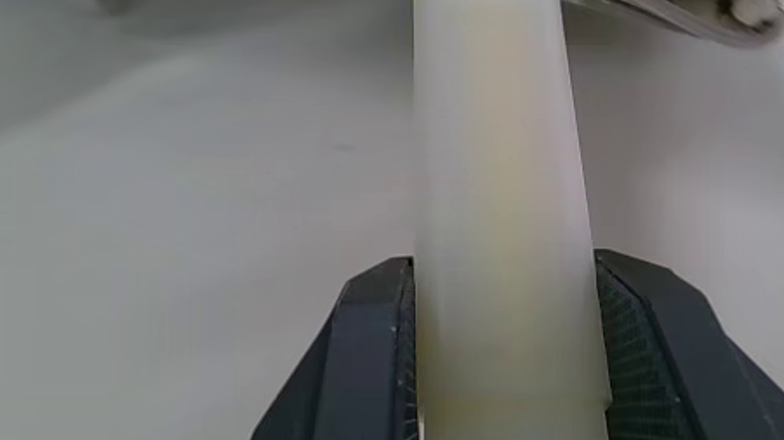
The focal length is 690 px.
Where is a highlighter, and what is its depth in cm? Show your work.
Position in the image: (496, 171)
Edge pixels: (419, 165), (581, 159)
Apparent span = √((581 - 419)² + (165 - 159)²) = 162 px
True span ≈ 2.3 cm
Distance = focal length × true span / apparent span = 690 × 2.3 / 162 = 9.8 cm
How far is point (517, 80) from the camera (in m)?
0.101
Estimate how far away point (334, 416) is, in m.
0.065
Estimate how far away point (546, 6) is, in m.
0.108
